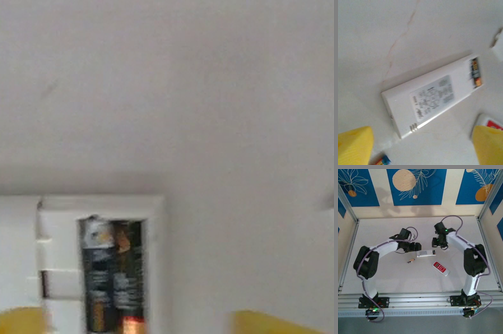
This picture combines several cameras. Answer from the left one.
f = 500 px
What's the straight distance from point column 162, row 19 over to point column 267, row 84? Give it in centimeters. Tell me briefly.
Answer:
Roughly 3.8 cm in a straight line.
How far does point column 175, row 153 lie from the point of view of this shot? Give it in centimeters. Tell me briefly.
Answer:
16.2 cm from the camera.
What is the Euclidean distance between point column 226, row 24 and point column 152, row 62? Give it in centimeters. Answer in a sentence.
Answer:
My estimate is 2.5 cm.
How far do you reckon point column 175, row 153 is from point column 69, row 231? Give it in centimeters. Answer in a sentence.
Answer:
They're about 4.1 cm apart.
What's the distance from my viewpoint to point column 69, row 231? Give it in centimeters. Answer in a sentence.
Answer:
The camera is 15.5 cm from point column 69, row 231.
